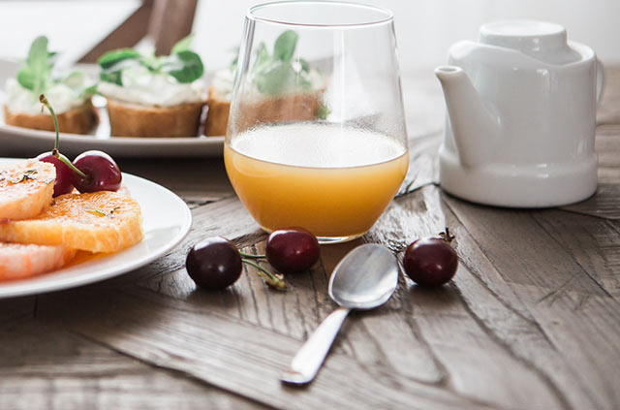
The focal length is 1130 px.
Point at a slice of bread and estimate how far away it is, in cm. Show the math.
Position in the image: (263, 110)
Endpoints: (206, 118), (321, 103)
Size in pixels = sqrt((321 - 206)^2 + (118 - 103)^2) = 116 px
Real size: about 5.8 cm
Distance from the camera = focal length * real size / size in pixels = 1130 * 5.8 / 116 = 56.5 cm
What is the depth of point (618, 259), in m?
0.583
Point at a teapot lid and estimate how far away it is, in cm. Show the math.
Position in the image: (530, 39)
Endpoints: (480, 27), (578, 54)
Size in pixels = sqrt((578 - 480)^2 + (54 - 27)^2) = 102 px
Real size: about 5.9 cm
Distance from the camera = focal length * real size / size in pixels = 1130 * 5.9 / 102 = 65.4 cm
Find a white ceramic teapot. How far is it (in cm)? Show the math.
Position in the image: (520, 117)
Endpoints: (516, 206), (524, 20)
Size in pixels = sqrt((524 - 516)^2 + (206 - 20)^2) = 186 px
Real size: about 10.8 cm
Distance from the camera = focal length * real size / size in pixels = 1130 * 10.8 / 186 = 65.6 cm
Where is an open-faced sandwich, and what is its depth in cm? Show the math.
Position in the image: (268, 89)
Endpoints: (207, 112), (318, 72)
Size in pixels = sqrt((318 - 207)^2 + (112 - 72)^2) = 118 px
Real size: about 5.9 cm
Distance from the camera = focal length * real size / size in pixels = 1130 * 5.9 / 118 = 56.5 cm
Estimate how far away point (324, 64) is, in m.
0.568
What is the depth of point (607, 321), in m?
0.512
